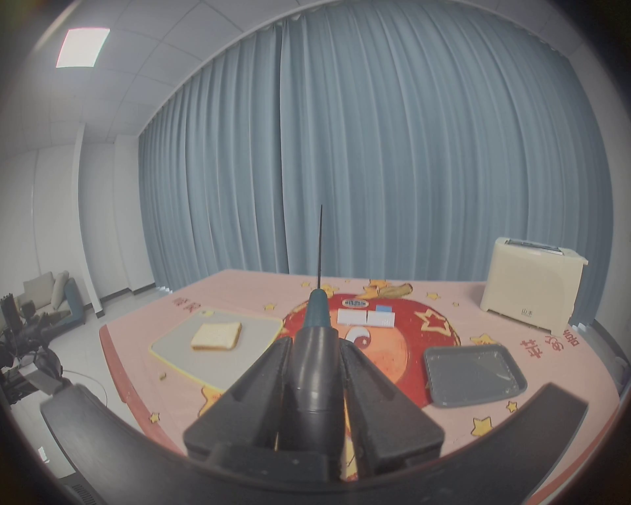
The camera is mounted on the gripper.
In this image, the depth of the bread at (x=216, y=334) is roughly 11.6 inches.
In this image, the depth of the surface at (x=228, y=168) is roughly 48.9 inches.
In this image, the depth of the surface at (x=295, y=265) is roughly 46.0 inches.
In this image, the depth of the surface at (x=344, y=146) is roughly 35.4 inches.
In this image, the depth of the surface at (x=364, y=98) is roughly 31.3 inches.
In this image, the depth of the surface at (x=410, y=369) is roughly 8.1 inches.
